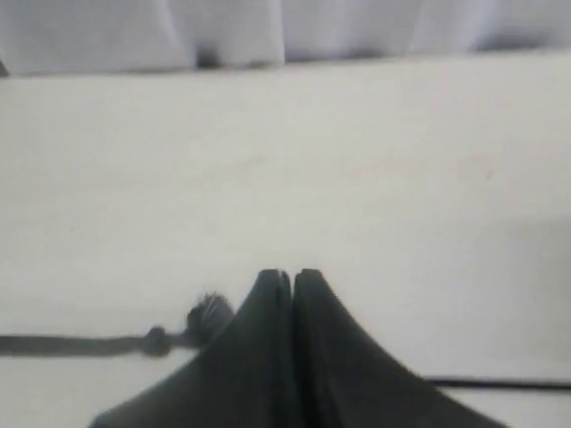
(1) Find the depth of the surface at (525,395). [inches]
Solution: 12.5in
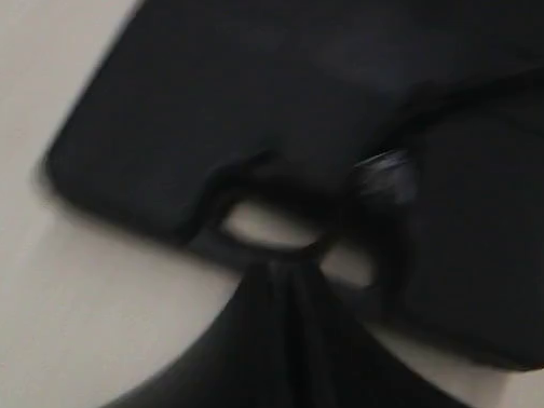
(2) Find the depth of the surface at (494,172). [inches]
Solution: 10.4in
